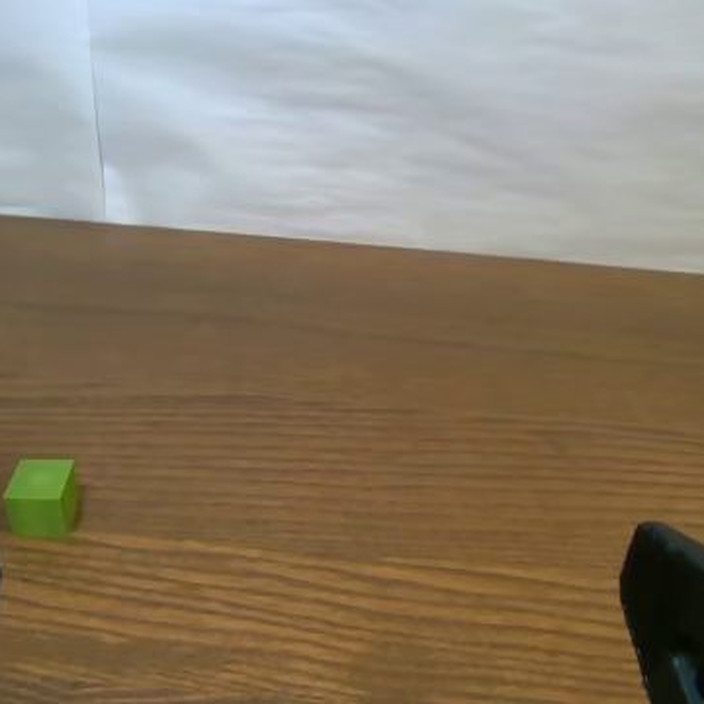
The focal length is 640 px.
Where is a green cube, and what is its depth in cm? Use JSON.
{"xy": [42, 495], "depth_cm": 30.0}
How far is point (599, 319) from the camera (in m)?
0.536
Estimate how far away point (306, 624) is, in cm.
27.8
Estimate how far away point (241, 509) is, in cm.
33.3
